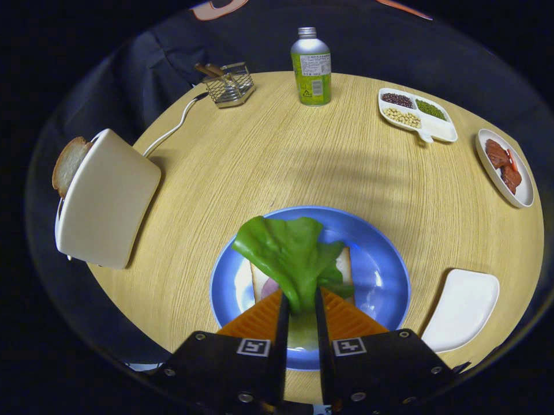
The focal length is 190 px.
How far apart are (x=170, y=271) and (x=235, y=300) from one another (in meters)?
0.128

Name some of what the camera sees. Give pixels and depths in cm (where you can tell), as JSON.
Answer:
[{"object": "leafy greens", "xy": [291, 253], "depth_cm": 15.4}, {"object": "white tray", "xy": [462, 308]}, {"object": "blue plate", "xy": [384, 271], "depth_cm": 16.6}, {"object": "bread slice", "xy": [68, 164]}, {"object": "toaster", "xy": [107, 199]}]

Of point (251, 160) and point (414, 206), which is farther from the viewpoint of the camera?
point (251, 160)

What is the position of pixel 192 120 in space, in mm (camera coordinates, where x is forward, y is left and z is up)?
(400, 222, 253)

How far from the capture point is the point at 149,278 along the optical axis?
0.247 meters

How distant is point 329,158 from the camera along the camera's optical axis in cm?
25.9

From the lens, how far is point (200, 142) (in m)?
0.343

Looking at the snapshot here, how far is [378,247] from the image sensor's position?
17.0 centimetres

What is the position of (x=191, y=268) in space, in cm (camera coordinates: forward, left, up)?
(23.6, 12.3, -9.5)

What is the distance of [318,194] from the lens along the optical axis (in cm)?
23.8

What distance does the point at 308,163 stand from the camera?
0.859 ft

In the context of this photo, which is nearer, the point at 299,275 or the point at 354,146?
the point at 299,275

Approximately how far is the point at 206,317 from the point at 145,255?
0.168 m

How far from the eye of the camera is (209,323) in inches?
7.79

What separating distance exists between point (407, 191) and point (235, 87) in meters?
0.407

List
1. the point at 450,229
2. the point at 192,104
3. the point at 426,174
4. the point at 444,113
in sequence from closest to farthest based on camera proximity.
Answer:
the point at 450,229 < the point at 426,174 < the point at 444,113 < the point at 192,104

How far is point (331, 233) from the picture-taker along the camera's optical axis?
0.199 metres

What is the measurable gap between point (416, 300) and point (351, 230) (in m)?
0.133
